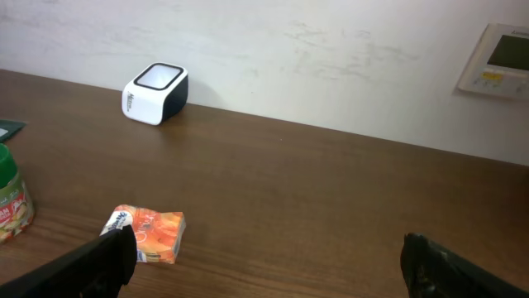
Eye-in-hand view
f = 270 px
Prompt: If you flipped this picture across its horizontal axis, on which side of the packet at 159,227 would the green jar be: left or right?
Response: left

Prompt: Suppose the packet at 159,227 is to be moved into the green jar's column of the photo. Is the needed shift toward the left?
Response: yes

